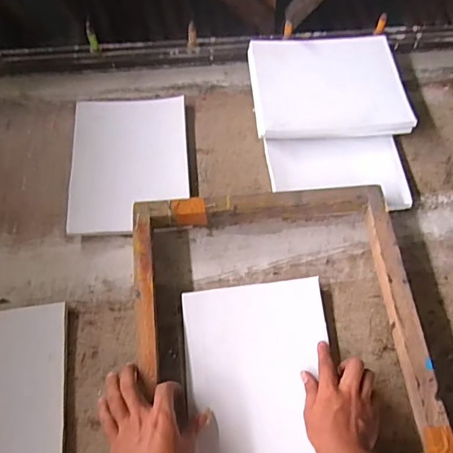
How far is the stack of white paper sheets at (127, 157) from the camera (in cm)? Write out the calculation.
Edges: (125, 100), (125, 234)
Real size ≈ 23.0 cm
Size in pixels = 234 - 100 = 134 px
Focal length ≈ 450 px
Distance from the camera = focal length × real size / size in pixels = 450 × 23.0 / 134 = 77.2 cm
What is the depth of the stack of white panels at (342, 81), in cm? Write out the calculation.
Edges: (252, 93), (403, 85)
Real size ≈ 28.1 cm
Size in pixels = √((403 - 252)² + (93 - 85)²) = 151 px
Distance from the camera = focal length × real size / size in pixels = 450 × 28.1 / 151 = 83.7 cm
